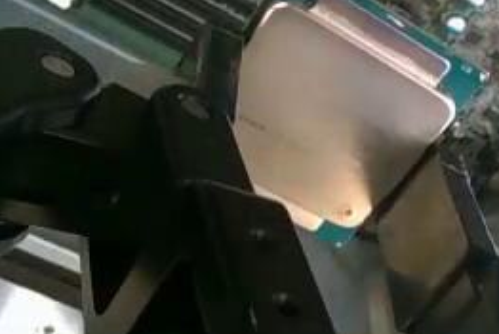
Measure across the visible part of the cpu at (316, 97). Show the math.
Actual size ≈ 4.2 cm
Endpoints: (242, 49), (416, 162)
Apparent size = √((416 − 242)² + (162 − 49)²) = 207 px
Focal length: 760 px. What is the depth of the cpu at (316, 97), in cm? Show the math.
Depth = focal length × actual size / apparent size = 760 × 4.2 / 207 = 15.4 cm
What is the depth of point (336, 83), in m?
0.141
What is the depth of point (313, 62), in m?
0.139
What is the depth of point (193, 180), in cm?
9.3
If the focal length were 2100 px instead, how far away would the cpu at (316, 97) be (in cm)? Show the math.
Depth = focal length × actual size / apparent size = 2100 × 4.2 / 207 = 42.6 cm
